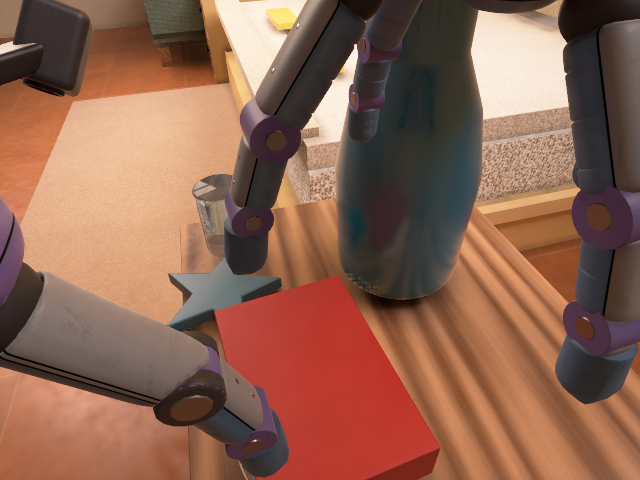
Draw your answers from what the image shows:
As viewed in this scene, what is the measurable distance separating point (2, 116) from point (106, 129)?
2.600 feet

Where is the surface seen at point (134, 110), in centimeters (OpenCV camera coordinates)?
(-115.9, -80.9, 267.7)

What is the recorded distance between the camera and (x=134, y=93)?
2929 mm

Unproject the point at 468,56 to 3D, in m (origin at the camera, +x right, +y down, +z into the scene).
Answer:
(0.147, -0.182, 0.425)

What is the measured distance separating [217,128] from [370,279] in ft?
6.94

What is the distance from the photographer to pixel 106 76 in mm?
3203

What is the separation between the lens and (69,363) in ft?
0.34

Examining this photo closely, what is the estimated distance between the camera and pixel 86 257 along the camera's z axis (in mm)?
1626

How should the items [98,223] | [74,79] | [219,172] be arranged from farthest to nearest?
[219,172] → [98,223] → [74,79]

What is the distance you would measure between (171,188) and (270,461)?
1.96m

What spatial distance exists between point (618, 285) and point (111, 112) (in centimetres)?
299.4

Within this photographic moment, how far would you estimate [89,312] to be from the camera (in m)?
0.11

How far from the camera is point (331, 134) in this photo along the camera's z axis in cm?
124.7

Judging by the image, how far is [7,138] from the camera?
2445mm

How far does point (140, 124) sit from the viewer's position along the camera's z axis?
99.16 inches

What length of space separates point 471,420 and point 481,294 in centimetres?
19.6

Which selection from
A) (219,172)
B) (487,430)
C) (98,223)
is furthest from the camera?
(219,172)

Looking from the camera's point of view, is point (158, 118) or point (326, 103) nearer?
point (326, 103)

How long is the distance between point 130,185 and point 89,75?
1.78 m

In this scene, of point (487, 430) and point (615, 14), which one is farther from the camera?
point (487, 430)

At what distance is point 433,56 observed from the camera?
1.326 feet

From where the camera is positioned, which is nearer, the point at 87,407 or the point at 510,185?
the point at 87,407

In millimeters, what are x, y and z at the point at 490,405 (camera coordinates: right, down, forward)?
(192, 186, 483)
